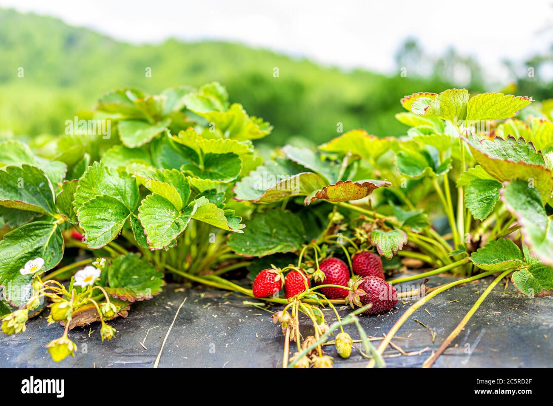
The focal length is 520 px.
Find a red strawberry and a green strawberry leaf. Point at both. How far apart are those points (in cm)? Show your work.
Red strawberry: at (334, 277), depth ≈ 40.8 cm
Green strawberry leaf: at (230, 120), depth ≈ 48.1 cm
Difference in the image plane ≈ 16.3 cm
Depth difference = 48.1 - 40.8 = 7.3 cm
Straight-line distance = √(difference in the image plane² + depth difference²) = √(16.3² + 7.3²) = 17.9 cm
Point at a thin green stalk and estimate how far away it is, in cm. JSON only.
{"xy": [416, 307], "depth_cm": 35.0}
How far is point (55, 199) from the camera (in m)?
0.412
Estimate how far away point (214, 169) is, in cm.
44.6
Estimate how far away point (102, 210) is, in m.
0.389
